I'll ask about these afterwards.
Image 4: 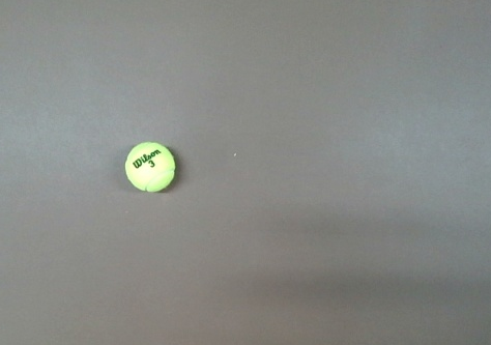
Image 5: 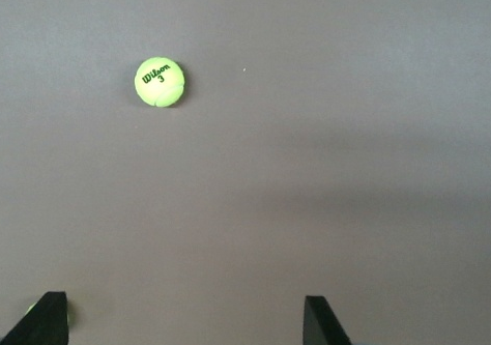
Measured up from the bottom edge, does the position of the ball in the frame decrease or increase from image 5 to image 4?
decrease
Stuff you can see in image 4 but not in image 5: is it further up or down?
up
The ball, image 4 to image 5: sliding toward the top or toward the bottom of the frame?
toward the top
